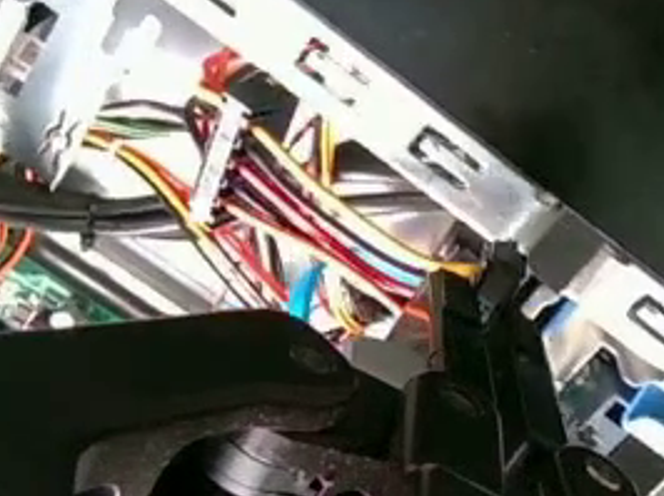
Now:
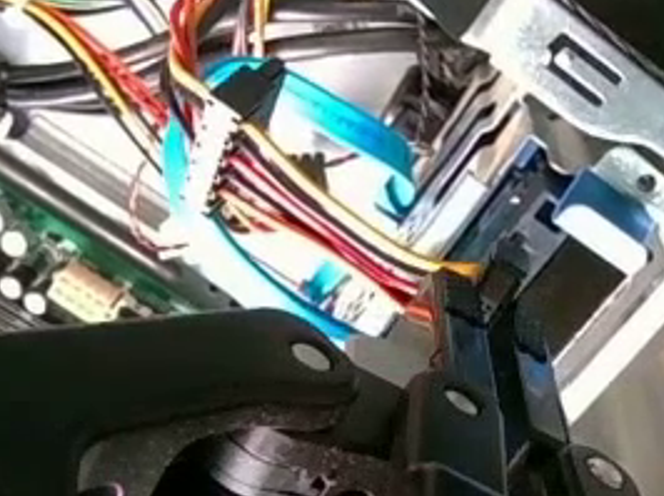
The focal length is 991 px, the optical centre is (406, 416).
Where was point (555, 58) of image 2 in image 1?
[637, 311]
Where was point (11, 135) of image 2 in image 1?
[83, 243]
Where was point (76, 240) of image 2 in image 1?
hidden
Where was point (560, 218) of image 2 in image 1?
[628, 422]
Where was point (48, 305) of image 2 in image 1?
hidden
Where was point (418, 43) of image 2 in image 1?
hidden
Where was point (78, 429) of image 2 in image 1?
on the gripper
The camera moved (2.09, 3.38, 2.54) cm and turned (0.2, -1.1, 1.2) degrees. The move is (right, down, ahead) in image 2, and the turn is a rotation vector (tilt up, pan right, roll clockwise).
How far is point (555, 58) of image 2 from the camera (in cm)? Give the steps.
Match in image 1: (637, 311)
Lens distortion: small
Corrected for the turn = (637, 311) rotated by (-0.2, 1.1, -1.2) degrees = (655, 309)
Disparity in y = 309 − 58 = 251 px
Pixels from centre = 309 − 416 = -107 px
Depth = (focal length × move down − pixels from centre × move ahead) ÷ disparity = (991 × 3.38 − (-107) × 2.54) ÷ 251 = (3349.58 − (-271.78)) ÷ 251 = 3621.36 ÷ 251 = 14.4 cm
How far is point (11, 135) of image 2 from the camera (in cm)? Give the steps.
Match in image 1: (83, 243)
Lens distortion: small
Corrected for the turn = (83, 243) rotated by (-0.2, 1.1, -1.2) degrees = (101, 254)
Disparity in y = 254 − 135 = 119 px
Pixels from centre = 254 − 416 = -162 px
Depth = (focal length × move down − pixels from centre × move ahead) ÷ disparity = (991 × 3.38 − (-162) × 2.54) ÷ 119 = (3349.58 − (-411.48)) ÷ 119 = 3761.06 ÷ 119 = 31.6 cm
